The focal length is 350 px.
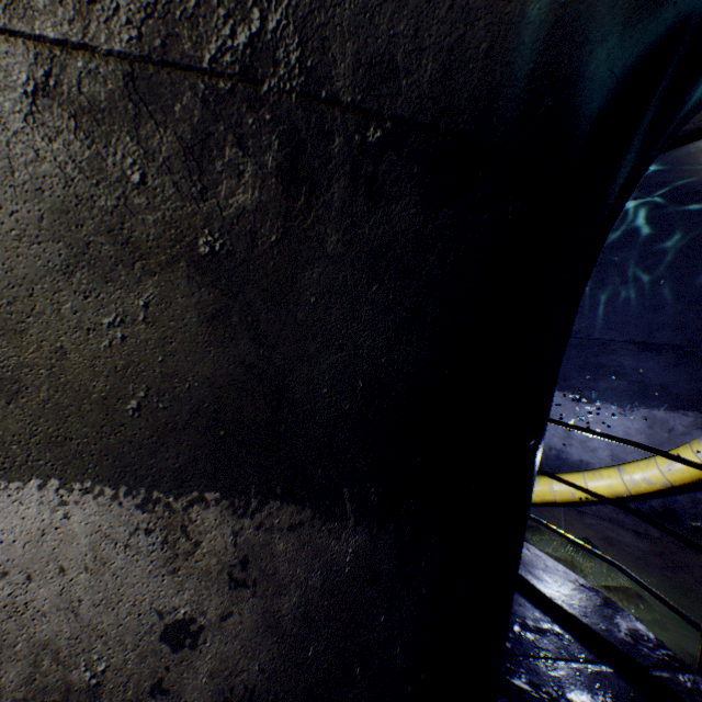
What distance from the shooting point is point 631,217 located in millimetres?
4445

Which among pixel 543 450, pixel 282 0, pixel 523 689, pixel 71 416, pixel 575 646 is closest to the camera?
pixel 282 0

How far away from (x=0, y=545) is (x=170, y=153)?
0.95 m

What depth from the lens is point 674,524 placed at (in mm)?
4941

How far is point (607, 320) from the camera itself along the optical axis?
5.46 meters

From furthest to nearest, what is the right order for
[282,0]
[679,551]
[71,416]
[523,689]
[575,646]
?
[679,551] > [575,646] > [523,689] > [71,416] > [282,0]

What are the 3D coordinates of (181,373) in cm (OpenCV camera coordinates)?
(-38, 5, 80)

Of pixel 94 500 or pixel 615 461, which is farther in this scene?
pixel 615 461

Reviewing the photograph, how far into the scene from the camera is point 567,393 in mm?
5918

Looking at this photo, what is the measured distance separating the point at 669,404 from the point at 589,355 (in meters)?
1.18

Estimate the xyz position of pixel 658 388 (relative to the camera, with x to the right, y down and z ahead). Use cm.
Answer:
(450, 55, 513)

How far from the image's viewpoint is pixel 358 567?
92 cm

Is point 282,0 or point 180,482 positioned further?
point 180,482

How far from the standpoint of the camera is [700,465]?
7.43ft

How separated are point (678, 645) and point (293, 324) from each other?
5.18 meters

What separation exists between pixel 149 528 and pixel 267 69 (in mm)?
1031

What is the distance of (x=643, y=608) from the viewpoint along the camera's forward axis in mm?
3893

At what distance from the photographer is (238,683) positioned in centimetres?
89

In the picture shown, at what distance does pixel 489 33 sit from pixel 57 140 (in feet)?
2.97

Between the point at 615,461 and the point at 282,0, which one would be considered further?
the point at 615,461

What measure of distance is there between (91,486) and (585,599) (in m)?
3.44

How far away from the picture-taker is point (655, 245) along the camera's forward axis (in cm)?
458

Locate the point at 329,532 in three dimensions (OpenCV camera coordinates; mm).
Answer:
(-55, 465, 900)
